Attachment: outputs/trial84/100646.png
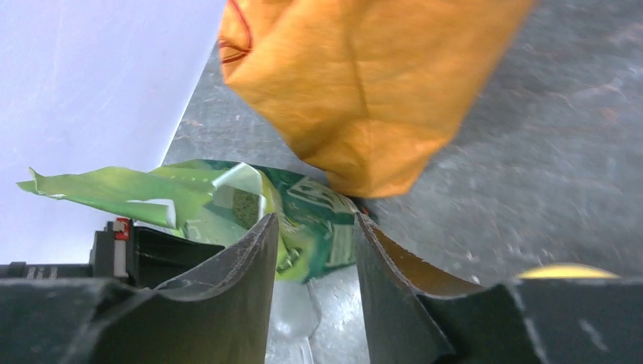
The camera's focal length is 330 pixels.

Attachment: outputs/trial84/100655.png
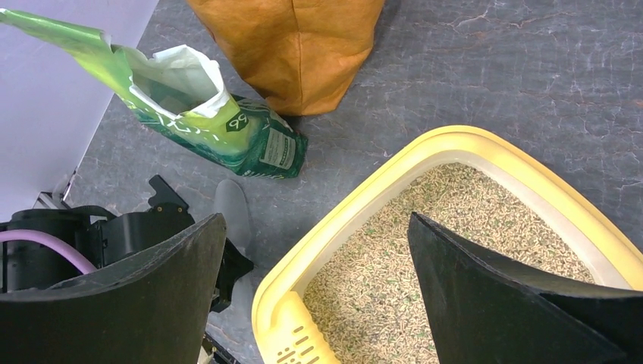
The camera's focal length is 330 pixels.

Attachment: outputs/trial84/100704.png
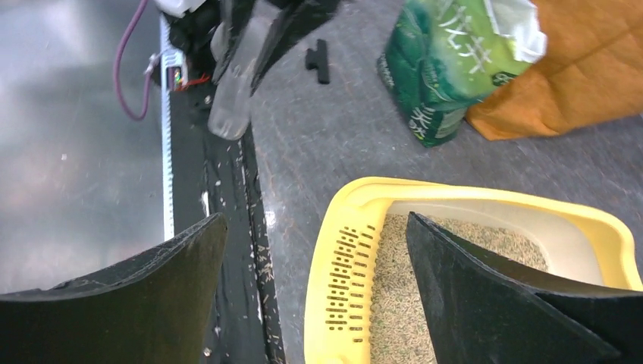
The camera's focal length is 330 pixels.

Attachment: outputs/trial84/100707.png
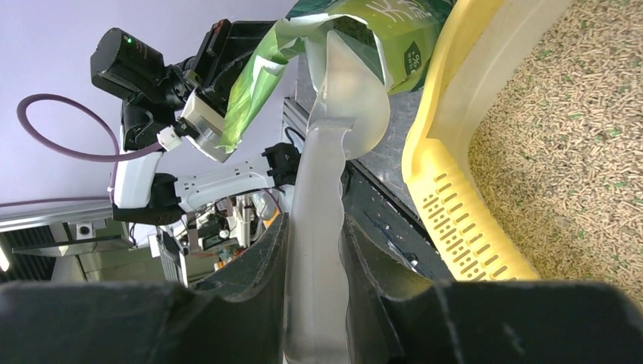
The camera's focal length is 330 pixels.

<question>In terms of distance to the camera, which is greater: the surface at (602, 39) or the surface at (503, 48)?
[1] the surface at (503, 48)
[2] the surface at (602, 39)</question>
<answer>[1]</answer>
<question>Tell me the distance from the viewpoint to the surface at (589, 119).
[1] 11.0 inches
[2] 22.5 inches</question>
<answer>[1]</answer>
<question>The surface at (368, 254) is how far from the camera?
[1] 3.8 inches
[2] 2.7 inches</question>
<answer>[1]</answer>
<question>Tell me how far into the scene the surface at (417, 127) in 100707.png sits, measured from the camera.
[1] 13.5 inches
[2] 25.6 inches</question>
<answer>[1]</answer>
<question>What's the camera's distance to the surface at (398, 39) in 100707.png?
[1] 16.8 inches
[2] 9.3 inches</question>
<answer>[2]</answer>
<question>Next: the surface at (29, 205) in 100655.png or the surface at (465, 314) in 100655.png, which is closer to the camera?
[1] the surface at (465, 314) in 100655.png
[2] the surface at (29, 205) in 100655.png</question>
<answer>[1]</answer>
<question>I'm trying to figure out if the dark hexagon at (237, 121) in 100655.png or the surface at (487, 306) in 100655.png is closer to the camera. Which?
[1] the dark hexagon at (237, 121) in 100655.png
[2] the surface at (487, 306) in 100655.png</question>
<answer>[2]</answer>
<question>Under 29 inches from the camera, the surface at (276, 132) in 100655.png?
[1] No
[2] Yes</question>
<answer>[2]</answer>
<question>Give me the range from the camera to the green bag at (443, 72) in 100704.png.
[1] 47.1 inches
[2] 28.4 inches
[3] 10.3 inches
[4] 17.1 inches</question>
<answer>[4]</answer>
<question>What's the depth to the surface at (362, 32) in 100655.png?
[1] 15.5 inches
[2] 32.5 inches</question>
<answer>[1]</answer>
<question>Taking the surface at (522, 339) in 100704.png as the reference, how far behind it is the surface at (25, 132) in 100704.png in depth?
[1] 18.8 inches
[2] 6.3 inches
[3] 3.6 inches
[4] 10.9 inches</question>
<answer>[1]</answer>
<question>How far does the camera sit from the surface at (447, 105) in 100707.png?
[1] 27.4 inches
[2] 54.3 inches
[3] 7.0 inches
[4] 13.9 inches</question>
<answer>[4]</answer>
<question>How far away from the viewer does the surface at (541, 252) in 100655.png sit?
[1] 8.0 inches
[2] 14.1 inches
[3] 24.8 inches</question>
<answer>[2]</answer>
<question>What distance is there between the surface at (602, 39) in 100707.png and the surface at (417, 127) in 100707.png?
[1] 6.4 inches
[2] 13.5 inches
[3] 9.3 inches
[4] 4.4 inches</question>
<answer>[1]</answer>
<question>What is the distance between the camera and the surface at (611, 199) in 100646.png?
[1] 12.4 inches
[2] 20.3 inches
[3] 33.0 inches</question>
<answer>[1]</answer>
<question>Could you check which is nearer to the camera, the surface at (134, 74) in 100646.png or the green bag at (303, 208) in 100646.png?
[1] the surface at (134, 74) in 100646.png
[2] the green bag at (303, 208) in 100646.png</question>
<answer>[2]</answer>
